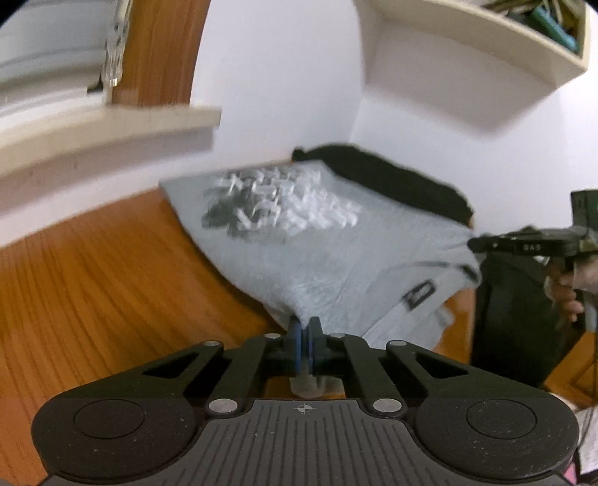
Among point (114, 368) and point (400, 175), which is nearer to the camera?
point (114, 368)

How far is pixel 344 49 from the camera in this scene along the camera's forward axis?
531mm

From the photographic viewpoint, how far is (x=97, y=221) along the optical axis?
0.842 ft

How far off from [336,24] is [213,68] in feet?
1.132

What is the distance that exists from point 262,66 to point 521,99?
2.077 ft

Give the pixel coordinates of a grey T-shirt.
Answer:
(299, 243)

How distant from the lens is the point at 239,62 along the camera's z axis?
0.346m

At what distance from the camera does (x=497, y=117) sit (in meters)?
0.529

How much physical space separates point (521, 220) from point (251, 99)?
742mm

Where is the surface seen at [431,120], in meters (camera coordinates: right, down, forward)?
(0.337, -0.363, 0.630)

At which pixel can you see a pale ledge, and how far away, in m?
(112,138), 0.218 m

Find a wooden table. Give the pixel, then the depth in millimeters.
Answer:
(93, 280), 193 millimeters

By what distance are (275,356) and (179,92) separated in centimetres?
34.2

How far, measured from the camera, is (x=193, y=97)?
317mm

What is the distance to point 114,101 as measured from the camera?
9.36 inches

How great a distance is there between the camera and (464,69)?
51.6 cm

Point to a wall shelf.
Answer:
(498, 37)

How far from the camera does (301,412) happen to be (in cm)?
6.1

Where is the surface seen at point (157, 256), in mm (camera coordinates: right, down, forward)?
(-137, -1, 238)

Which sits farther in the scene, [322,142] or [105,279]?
[322,142]

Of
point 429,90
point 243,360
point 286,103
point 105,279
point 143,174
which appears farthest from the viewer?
point 429,90
